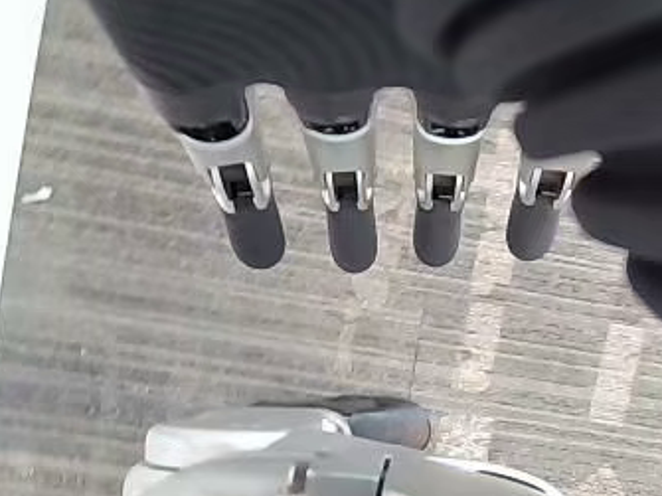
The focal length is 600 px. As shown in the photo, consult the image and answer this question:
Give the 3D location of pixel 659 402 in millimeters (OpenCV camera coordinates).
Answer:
(362, 168, 598)

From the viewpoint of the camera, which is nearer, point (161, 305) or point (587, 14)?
point (587, 14)

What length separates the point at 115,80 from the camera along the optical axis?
2.236ft

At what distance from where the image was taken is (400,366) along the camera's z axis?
0.64 meters

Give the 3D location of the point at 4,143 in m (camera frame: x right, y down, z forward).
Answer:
(-0.304, -0.095, 0.665)

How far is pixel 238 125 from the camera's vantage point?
0.352 ft

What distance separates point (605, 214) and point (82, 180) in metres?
0.68

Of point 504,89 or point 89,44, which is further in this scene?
point 89,44

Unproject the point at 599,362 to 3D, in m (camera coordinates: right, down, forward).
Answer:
(0.294, 0.123, 0.610)

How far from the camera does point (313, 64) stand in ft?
0.23

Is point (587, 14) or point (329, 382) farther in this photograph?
point (329, 382)

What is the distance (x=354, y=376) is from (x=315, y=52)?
1.953 ft

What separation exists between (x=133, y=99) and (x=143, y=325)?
0.747 feet

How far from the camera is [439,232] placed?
0.20 metres

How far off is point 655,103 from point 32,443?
0.74m

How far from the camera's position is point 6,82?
2.143 feet

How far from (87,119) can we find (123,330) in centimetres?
21.5

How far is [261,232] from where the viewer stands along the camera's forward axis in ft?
0.61

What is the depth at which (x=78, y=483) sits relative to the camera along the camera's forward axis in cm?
66.3

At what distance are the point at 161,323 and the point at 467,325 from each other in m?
0.32

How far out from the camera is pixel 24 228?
0.68 meters
